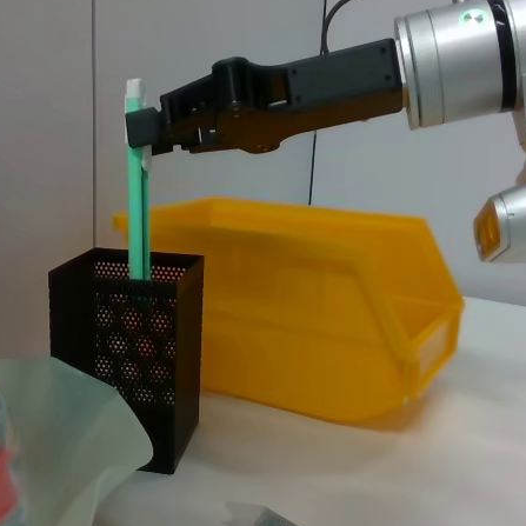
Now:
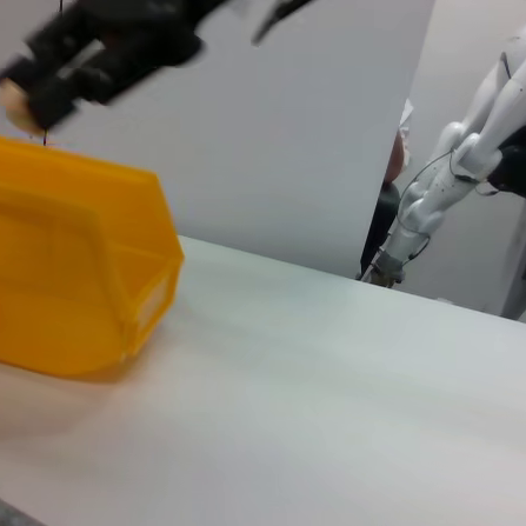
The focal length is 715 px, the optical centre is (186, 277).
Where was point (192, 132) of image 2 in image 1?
[461, 187]
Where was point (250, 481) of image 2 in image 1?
out of view
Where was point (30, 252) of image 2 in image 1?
[303, 296]
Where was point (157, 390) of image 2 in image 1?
[445, 438]
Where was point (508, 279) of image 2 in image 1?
out of view
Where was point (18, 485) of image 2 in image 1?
[308, 516]
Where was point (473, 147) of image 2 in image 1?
out of view
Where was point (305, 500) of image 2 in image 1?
out of view
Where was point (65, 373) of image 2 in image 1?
[345, 418]
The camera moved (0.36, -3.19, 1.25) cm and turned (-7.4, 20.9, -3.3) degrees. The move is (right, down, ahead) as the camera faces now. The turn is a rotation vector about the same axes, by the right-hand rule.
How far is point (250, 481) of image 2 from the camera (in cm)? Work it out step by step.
In image 1: out of view, so can't triangulate
Depth ≈ 39.7 cm
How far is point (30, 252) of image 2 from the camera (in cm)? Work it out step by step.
In image 1: (303, 296)
Lens distortion: small
With the camera's turn undone = (303, 296) rotated by (7.4, -20.9, 3.3) degrees = (40, 201)
Parallax in y = 201 − 252 = -51 px
Pixels from centre = 201 − 277 = -76 px
Depth = (focal length × move down − pixels from centre × move ahead) ÷ parallax = (715 × (-3.19) − (-76) × 1.25) ÷ (-51) = (-2280.85 − (-95)) ÷ (-51) = -2185.85 ÷ (-51) = 42.9 cm
